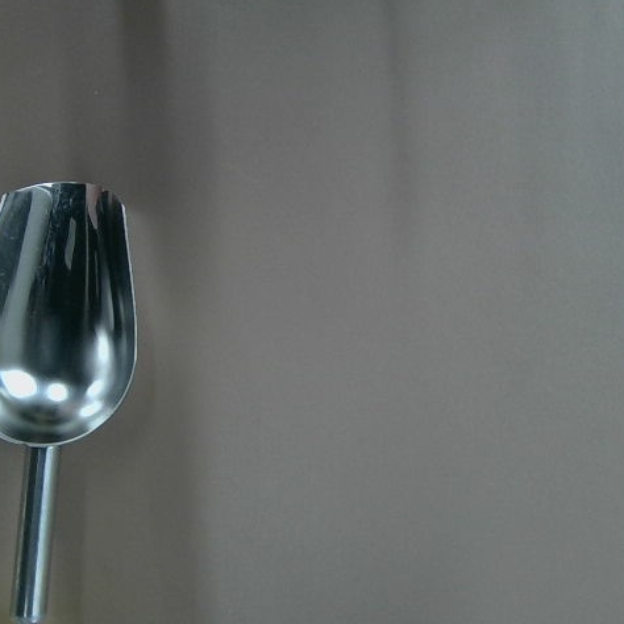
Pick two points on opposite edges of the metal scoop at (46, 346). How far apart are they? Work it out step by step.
Real size ~ 23.1 cm
Endpoints: (46, 183), (46, 595)
Apparent size = 595 - 183 = 412 px
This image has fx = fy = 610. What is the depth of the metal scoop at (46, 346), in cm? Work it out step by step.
Depth = focal length * real size / apparent size = 610 * 23.1 / 412 = 34.2 cm
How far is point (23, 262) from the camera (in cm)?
34.1
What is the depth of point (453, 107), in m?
0.354
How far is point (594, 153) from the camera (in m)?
0.354
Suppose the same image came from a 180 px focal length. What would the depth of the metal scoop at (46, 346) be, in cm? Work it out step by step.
Depth = focal length * real size / apparent size = 180 * 23.1 / 412 = 10.1 cm
